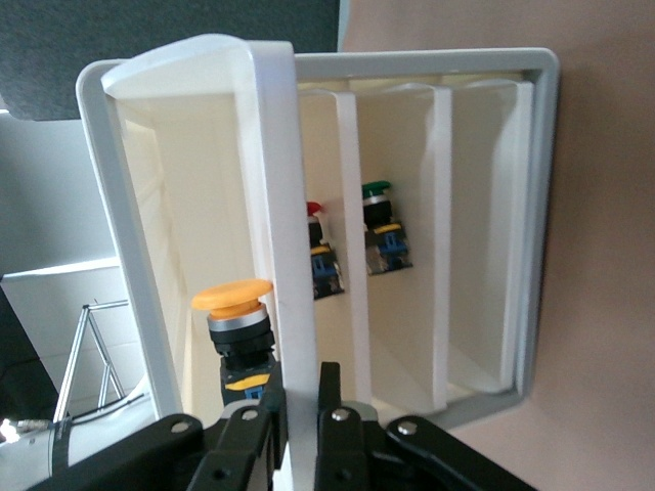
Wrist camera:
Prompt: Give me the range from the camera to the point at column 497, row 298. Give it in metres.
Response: I'd say 0.330 m.

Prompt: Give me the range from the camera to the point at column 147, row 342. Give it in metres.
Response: I'd say 0.226 m.

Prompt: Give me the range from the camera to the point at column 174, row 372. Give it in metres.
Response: I'd say 0.239 m.

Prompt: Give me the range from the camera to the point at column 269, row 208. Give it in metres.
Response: I'd say 0.121 m.

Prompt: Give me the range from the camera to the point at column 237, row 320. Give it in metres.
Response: I'd say 0.211 m.

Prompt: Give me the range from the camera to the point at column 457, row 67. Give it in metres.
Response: I'd say 0.242 m.

